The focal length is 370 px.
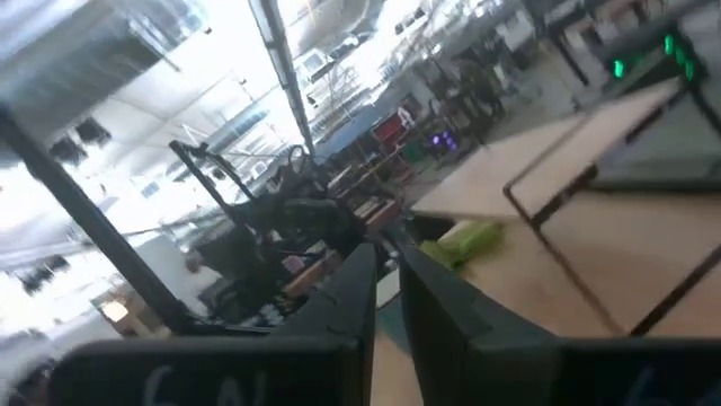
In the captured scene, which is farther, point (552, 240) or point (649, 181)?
point (552, 240)

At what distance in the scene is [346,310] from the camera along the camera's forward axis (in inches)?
2.64

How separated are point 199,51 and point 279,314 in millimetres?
2211

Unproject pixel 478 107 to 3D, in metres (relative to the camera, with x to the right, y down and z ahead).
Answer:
(1.319, -1.043, 4.051)

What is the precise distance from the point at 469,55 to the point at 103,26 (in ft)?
10.868

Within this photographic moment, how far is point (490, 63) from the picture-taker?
395.8 cm

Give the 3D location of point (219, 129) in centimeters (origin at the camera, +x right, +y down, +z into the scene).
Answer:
(-152.3, -78.7, 396.0)

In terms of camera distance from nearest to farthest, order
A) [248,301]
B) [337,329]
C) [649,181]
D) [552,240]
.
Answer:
[337,329]
[649,181]
[552,240]
[248,301]

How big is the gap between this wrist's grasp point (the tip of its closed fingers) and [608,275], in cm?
40.5

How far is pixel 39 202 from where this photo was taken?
9.898ft

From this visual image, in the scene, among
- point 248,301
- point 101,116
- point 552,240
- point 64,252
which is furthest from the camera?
point 64,252

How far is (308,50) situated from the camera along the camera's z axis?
12.624 ft

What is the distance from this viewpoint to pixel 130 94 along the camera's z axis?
2.917 meters

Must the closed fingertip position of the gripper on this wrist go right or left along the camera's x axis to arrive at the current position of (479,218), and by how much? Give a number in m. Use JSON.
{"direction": "right", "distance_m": 0.124}

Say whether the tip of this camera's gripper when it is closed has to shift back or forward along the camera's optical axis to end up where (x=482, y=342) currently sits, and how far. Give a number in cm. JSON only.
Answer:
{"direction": "back", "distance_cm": 5.2}

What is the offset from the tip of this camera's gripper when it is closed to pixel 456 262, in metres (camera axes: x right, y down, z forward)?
(0.178, 0.099, 0.601)

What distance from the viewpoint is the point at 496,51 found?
3.930m

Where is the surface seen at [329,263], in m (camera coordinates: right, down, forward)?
(-0.163, 0.334, 1.990)

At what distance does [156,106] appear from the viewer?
127.29 inches

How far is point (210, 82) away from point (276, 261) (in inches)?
84.01

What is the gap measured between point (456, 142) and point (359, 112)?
1.144 m

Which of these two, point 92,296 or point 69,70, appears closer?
point 69,70

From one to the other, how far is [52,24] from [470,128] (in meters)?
3.606

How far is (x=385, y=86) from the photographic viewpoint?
405.6cm

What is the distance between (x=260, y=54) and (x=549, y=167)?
353.3 centimetres

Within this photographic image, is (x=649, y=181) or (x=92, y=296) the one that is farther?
(x=92, y=296)

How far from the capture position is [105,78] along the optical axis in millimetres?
2480
